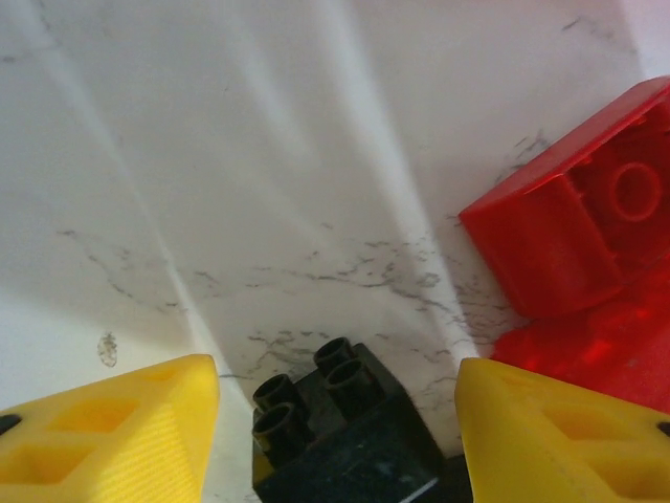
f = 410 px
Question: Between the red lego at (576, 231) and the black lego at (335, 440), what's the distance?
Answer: roughly 67 millimeters

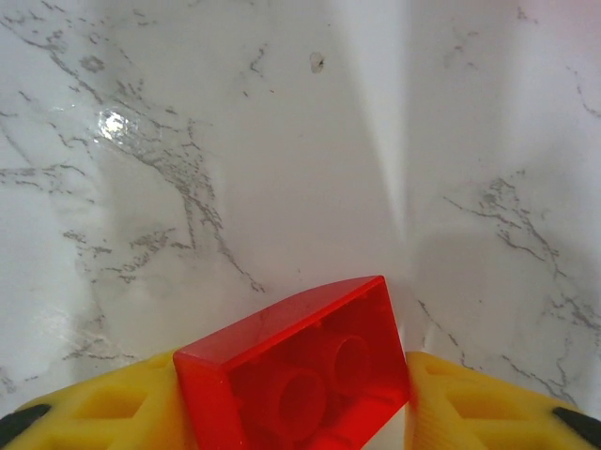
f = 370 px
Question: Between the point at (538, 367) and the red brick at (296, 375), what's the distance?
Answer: roughly 73 millimeters

